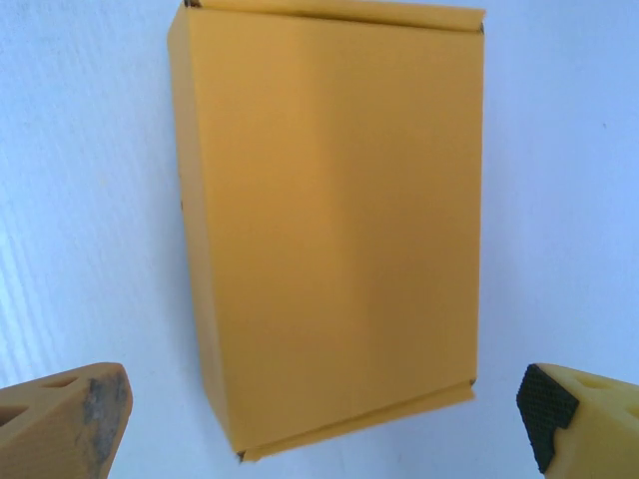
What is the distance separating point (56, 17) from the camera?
0.132 meters

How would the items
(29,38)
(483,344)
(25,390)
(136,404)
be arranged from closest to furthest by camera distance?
(25,390)
(29,38)
(136,404)
(483,344)

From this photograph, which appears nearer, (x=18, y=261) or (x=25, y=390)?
(x=25, y=390)

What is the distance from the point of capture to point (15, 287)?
140 mm

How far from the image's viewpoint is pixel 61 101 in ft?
0.447

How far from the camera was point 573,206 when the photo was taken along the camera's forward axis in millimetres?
226

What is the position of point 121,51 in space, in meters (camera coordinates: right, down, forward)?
(-0.073, -0.068, 0.140)

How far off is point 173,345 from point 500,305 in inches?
6.79

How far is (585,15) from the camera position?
20.8 centimetres

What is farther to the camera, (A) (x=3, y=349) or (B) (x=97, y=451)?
(A) (x=3, y=349)

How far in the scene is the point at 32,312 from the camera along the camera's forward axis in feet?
0.468

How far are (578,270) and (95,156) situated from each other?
262 millimetres

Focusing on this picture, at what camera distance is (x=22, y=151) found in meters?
0.135

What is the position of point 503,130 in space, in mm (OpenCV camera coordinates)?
(94, -56, 201)

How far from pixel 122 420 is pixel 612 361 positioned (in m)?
0.297

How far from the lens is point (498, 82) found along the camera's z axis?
196 millimetres

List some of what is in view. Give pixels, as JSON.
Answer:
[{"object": "paper box", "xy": [329, 230]}]

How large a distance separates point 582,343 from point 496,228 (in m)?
0.109
